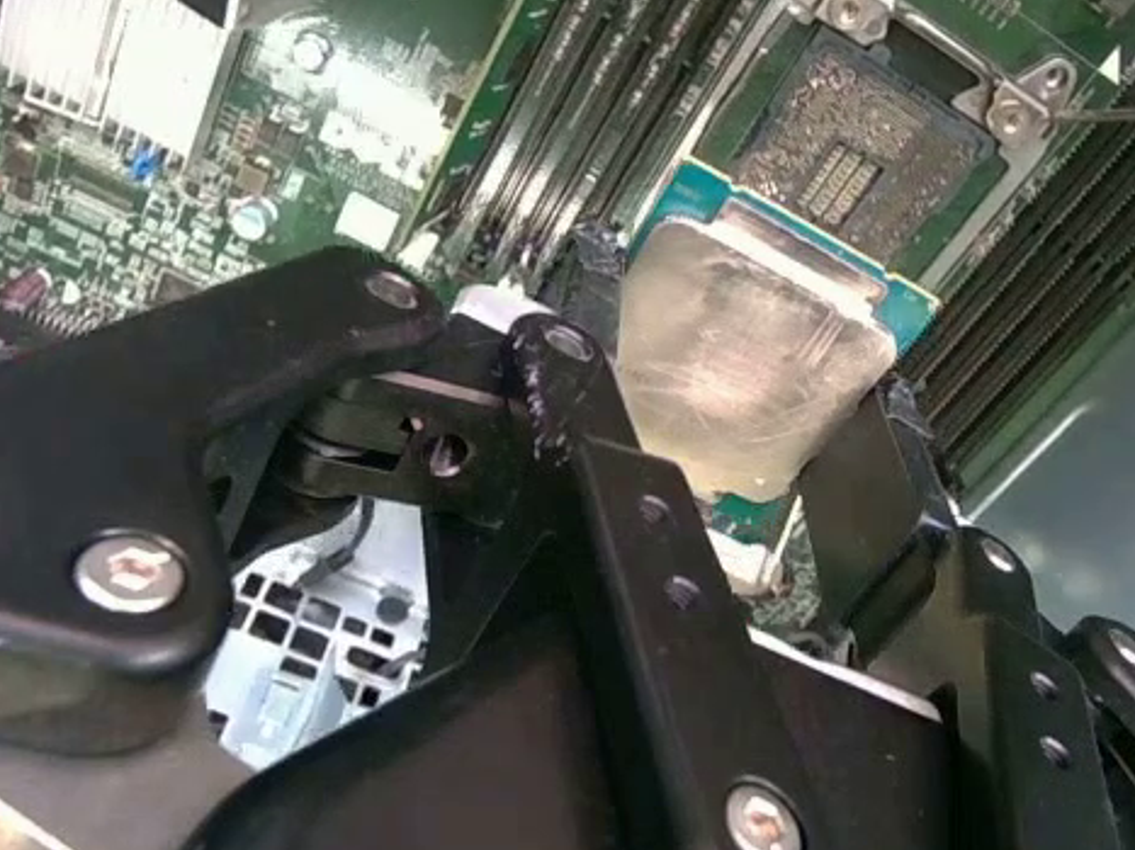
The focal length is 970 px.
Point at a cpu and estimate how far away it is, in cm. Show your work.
Pixel: (735, 355)
Edge pixels: (624, 280), (848, 412)
Apparent size = √((848 - 624)² + (412 - 280)²) = 260 px
True size ≈ 4.1 cm
Distance from the camera = focal length · true size / apparent size = 970 · 4.1 / 260 = 15.3 cm
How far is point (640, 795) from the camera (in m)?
0.06
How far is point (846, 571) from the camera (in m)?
0.13
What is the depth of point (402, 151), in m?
0.23
